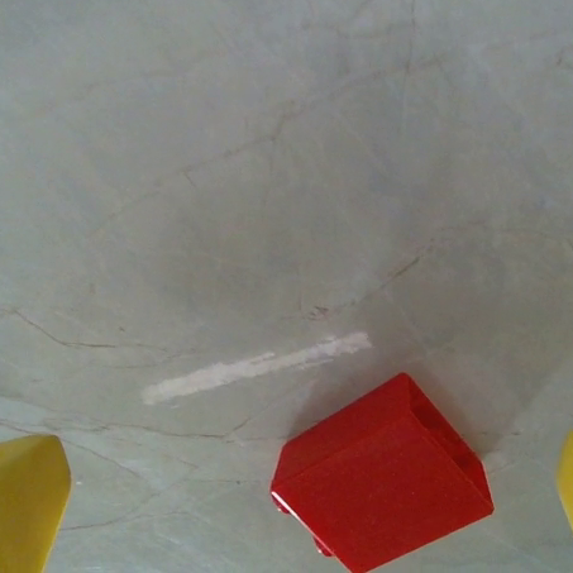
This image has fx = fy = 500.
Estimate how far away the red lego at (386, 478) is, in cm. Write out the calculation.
Physical span: about 4.1 cm
Endpoints: (306, 527), (458, 435)
Span in the image = sqrt((458 - 306)^2 + (527 - 435)^2) = 178 px
Depth = focal length * physical span / span in the image = 500 * 4.1 / 178 = 11.5 cm
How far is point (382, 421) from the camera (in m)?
0.105
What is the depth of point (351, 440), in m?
0.108
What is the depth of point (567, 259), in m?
0.099
